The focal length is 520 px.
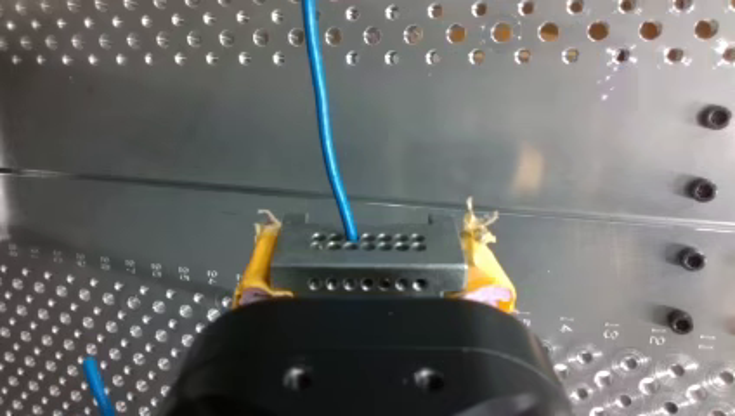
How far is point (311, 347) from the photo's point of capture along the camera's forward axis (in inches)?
3.04

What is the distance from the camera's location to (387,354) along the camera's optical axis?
0.076m

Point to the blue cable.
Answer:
[325, 130]

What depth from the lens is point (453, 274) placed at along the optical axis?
112 millimetres

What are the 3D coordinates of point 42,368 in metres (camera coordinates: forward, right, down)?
(0.379, -0.235, 0.112)

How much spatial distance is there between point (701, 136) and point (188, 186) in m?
0.258

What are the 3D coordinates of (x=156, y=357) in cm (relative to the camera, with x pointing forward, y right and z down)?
(34.0, -13.6, 9.4)

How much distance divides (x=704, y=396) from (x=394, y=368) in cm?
23.3

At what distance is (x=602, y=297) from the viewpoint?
0.243 meters

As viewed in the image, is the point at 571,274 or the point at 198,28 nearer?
the point at 571,274

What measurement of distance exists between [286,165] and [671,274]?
0.192 metres

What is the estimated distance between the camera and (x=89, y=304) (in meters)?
0.349

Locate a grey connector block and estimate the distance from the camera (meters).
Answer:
(364,260), 0.113 meters

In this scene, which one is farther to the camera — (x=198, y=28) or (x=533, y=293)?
(x=198, y=28)

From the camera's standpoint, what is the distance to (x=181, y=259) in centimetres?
31.6

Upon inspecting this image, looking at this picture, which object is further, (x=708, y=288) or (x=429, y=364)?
(x=708, y=288)

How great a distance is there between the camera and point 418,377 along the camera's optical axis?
0.073 m

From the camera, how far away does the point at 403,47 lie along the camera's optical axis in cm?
24.6

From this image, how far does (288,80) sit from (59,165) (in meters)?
0.170
